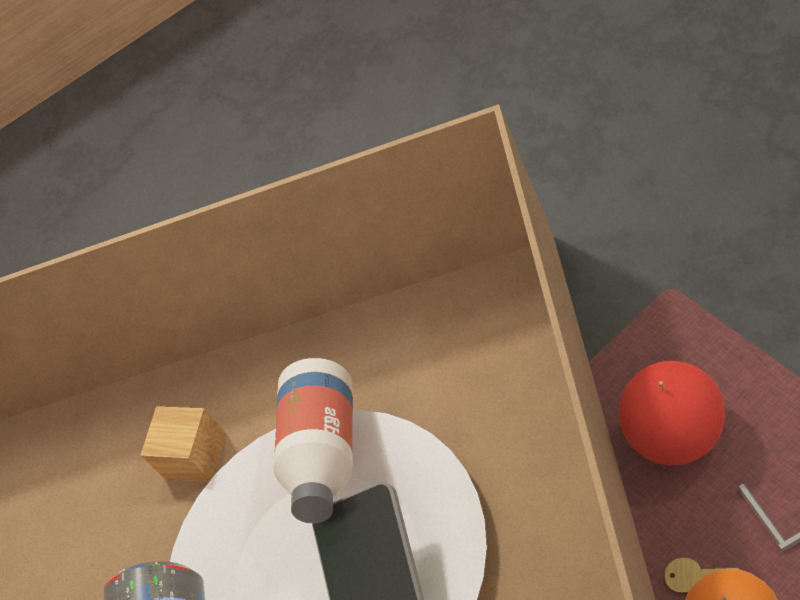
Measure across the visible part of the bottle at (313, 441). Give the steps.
Actual span ~ 5.6 cm
Endpoints: (275, 441), (352, 441)
Span in the image = 352 - 275 = 77 px
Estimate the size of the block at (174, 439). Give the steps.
Actual span ~ 5.9 cm
Endpoints: (148, 432), (219, 453)
Span in the image = sqrt((219 - 148)**2 + (453 - 432)**2) = 74 px
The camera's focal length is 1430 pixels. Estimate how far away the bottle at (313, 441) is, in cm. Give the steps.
Distance = focal length * actual span / span in the image = 1430 * 5.6 / 77 = 104.0 cm
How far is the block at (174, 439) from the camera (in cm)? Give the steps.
Distance = focal length * actual span / span in the image = 1430 * 5.9 / 74 = 114.0 cm
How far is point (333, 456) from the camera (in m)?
1.028
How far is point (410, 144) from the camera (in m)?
1.049
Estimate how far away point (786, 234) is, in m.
1.100
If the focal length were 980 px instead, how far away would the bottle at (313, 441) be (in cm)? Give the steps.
Distance = focal length * actual span / span in the image = 980 * 5.6 / 77 = 71.3 cm
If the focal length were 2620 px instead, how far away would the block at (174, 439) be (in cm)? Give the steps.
Distance = focal length * actual span / span in the image = 2620 * 5.9 / 74 = 208.9 cm
